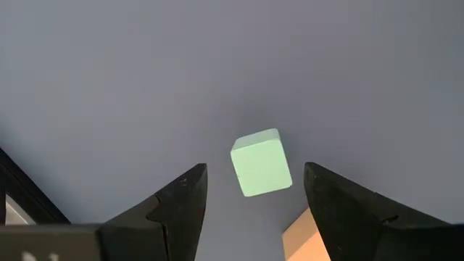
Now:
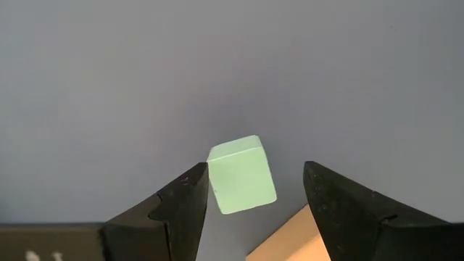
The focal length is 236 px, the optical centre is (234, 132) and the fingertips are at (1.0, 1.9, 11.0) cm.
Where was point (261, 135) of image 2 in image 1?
[279, 129]
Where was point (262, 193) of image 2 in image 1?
[279, 179]
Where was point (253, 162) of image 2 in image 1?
[271, 152]
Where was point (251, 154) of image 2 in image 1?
[270, 145]
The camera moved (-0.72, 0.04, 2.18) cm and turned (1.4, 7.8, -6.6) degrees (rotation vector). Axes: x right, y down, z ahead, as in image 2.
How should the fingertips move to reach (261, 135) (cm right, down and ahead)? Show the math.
Same point in image 1: (279, 129)
Lens distortion: small
Corrected for the turn = (279, 129) rotated by (-1.4, -7.8, 6.6) degrees = (246, 138)
Disparity in x = 246 - 261 = -15 px
Pixels from centre = 246 - 234 = 12 px
Depth = (focal length * move right - pixels from centre * move ahead) / disparity = (236 * (-0.72) - 12 * 2.18) / (-15) = (-169.92 - 26.16) / (-15) = -196.08 / (-15) = 13.1 cm
Right of the camera = (x - centre x) * depth / focal length = (261 - 234) * 13.1 / 236 = 1.5 cm
Down from the camera = (y - centre y) * depth / focal length = (135 - 132) * 13.1 / 236 = 0.2 cm
From the fingertips = (right, down, depth) - fingertips = (1.5, 0.2, 13.1) - (1.0, 1.9, 11.0) = (0.5, -1.7, 2.1) cm
Between the fingers? no
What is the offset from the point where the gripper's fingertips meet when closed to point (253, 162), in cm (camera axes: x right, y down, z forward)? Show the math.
Same point in image 1: (271, 152)
Lens distortion: small
Corrected for the turn = (271, 152) rotated by (-1.4, -7.8, 6.6) degrees = (236, 160)
Disparity in x = 236 - 253 = -17 px
Pixels from centre = 236 - 234 = 2 px
Depth = (focal length * move right - pixels from centre * move ahead) / disparity = (236 * (-0.72) - 2 * 2.18) / (-17) = (-169.92 - 4.36) / (-17) = -174.28 / (-17) = 10.3 cm
Right of the camera = (x - centre x) * depth / focal length = (253 - 234) * 10.3 / 236 = 0.8 cm
Down from the camera = (y - centre y) * depth / focal length = (162 - 132) * 10.3 / 236 = 1.3 cm
From the fingertips = (right, down, depth) - fingertips = (0.8, 1.3, 10.3) - (1.0, 1.9, 11.0) = (-0.2, -0.6, -0.7) cm
Between the fingers? yes
